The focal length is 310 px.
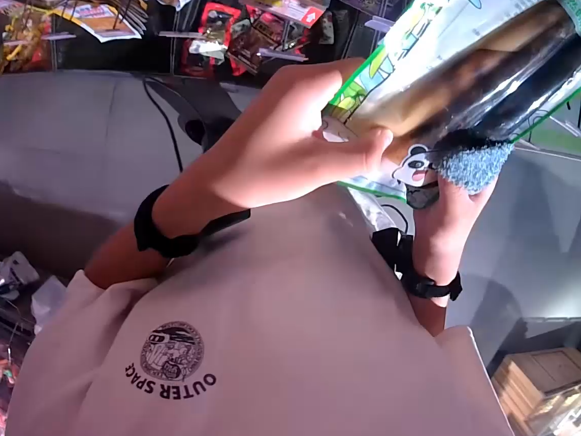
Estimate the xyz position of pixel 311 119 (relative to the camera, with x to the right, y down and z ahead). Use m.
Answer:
(0.011, -0.055, 0.168)

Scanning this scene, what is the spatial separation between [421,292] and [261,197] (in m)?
0.23

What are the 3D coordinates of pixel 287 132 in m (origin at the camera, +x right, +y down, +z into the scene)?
(-0.002, -0.047, 0.168)

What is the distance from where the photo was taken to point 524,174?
1.34m

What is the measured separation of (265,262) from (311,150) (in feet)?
0.42

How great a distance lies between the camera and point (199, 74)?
3.600 ft

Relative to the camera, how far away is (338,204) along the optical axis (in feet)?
1.10

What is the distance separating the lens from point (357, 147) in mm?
168

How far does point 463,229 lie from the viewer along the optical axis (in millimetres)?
240

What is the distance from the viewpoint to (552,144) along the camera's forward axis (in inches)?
26.65

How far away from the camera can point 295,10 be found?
0.32 meters

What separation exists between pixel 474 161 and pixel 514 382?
2.33m

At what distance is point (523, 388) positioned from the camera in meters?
1.44

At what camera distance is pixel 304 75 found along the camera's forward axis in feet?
0.50

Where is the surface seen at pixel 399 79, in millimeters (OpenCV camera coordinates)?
(60, -78, 155)
